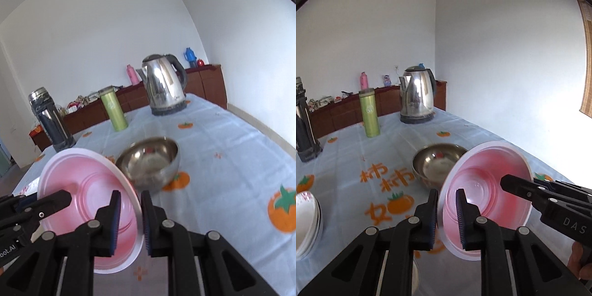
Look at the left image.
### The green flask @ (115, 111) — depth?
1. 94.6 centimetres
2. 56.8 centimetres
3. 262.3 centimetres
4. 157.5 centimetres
2

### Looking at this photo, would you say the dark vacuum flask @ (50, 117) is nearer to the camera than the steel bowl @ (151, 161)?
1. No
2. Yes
1

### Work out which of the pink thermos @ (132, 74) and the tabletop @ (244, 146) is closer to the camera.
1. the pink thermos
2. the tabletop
2

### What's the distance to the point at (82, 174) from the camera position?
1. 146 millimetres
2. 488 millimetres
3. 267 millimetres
1

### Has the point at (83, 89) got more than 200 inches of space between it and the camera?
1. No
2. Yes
1

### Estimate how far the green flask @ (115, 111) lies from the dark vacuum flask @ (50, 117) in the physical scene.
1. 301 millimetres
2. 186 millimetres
1

